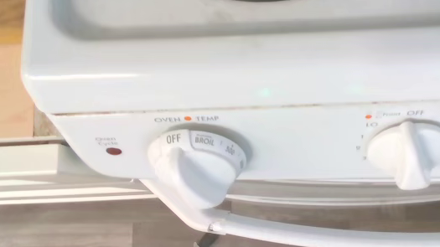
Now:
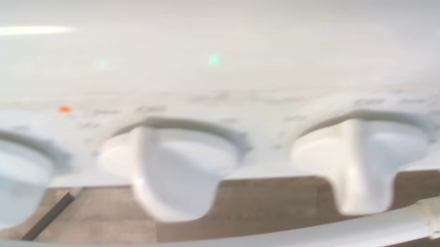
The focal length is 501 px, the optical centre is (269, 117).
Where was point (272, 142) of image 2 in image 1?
out of view
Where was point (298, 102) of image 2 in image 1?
out of view
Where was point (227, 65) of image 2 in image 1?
out of view
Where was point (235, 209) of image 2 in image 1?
out of view
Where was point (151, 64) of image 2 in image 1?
out of view
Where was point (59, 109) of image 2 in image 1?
out of view
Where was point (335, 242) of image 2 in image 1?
out of view
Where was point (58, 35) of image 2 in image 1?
out of view
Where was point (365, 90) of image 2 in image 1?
out of view
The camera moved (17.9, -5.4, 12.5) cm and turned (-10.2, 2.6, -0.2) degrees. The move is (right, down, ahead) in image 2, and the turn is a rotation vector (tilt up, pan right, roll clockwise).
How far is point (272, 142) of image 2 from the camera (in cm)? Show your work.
In image 1: out of view, so can't triangulate
Estimated depth ~ 19.0 cm
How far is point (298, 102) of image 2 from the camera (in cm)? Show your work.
In image 1: out of view, so can't triangulate
Estimated depth ~ 16.0 cm
